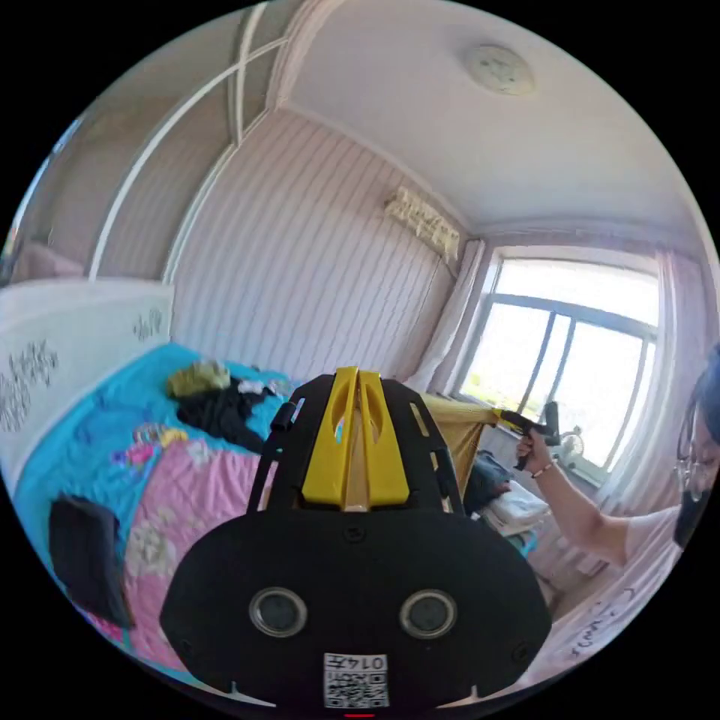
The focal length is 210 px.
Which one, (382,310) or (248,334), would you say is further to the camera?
(382,310)

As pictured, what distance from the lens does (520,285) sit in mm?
2270

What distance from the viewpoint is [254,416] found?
128.6 centimetres

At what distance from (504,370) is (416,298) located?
1435mm

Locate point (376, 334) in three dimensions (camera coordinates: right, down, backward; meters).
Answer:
(0.143, -0.381, -2.573)

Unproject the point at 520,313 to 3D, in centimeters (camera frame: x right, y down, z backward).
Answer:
(197.6, -65.6, -218.3)

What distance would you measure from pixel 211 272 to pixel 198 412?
1416 mm

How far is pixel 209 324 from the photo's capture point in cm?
174.1

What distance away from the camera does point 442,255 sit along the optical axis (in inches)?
98.27

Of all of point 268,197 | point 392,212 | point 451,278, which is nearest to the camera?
point 268,197

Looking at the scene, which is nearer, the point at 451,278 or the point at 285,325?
the point at 285,325

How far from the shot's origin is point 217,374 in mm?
1314

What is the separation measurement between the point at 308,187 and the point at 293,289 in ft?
3.627

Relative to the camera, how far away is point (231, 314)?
1810mm

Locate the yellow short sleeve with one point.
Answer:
[457,432]

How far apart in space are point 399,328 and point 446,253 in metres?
1.180

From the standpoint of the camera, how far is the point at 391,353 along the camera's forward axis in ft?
9.033

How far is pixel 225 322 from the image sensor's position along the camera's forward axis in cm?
181.0
